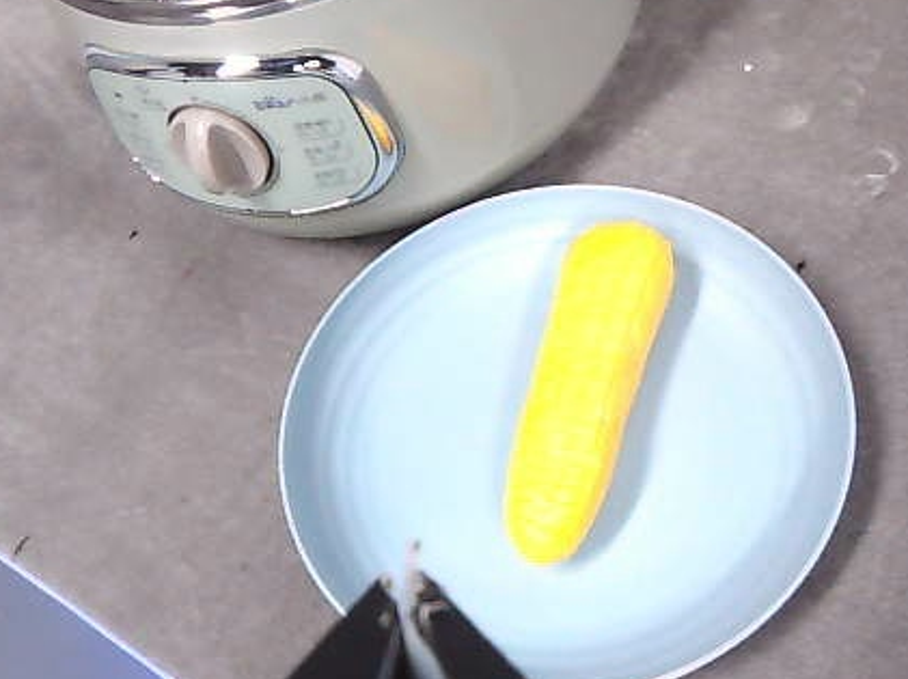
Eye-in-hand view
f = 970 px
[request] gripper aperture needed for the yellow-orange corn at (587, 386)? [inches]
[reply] ~1.4 inches
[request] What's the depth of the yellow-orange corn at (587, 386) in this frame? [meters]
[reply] ~0.325 meters
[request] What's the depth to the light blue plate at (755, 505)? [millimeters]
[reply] ~327 millimeters
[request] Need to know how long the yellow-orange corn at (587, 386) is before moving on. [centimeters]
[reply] ~12.8 centimeters
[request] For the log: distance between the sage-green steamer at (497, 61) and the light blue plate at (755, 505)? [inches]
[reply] ~7.1 inches
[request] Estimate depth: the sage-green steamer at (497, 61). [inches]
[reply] ~13.8 inches
